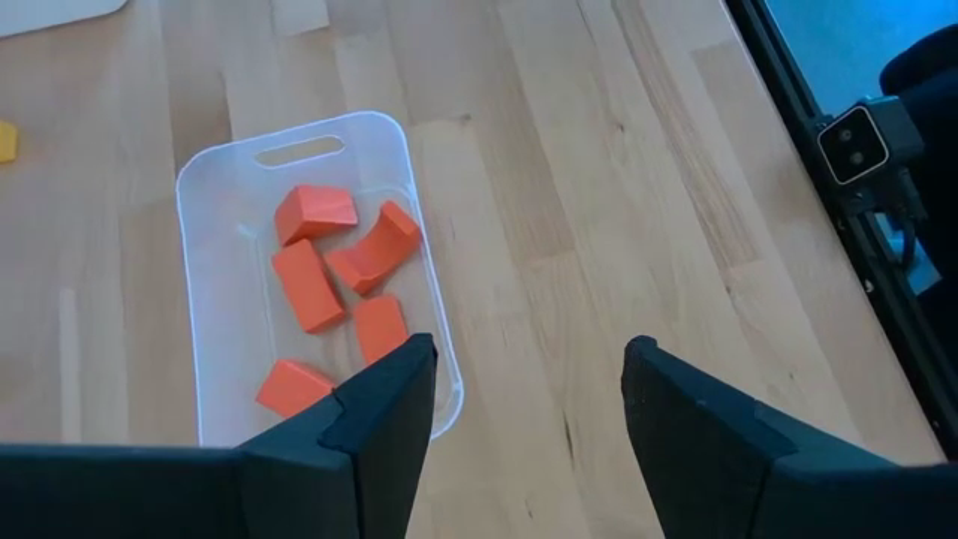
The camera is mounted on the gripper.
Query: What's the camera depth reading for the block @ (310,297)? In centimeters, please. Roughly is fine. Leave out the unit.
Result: 33
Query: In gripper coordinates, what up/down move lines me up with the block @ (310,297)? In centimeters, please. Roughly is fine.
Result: down: 7
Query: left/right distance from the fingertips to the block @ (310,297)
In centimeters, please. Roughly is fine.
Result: left: 13
